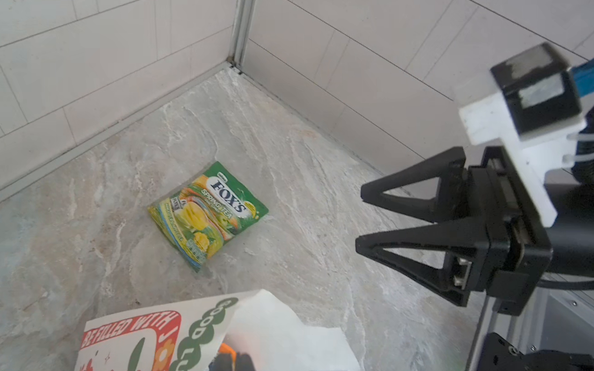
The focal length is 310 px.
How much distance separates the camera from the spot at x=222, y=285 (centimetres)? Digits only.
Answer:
46.0
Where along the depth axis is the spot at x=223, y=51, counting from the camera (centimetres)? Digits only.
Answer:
76.8
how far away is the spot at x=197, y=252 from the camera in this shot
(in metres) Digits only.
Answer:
0.445
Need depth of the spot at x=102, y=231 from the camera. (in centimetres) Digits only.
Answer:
43.3
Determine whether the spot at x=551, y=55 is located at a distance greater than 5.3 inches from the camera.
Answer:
yes
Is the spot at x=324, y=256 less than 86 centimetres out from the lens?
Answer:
yes
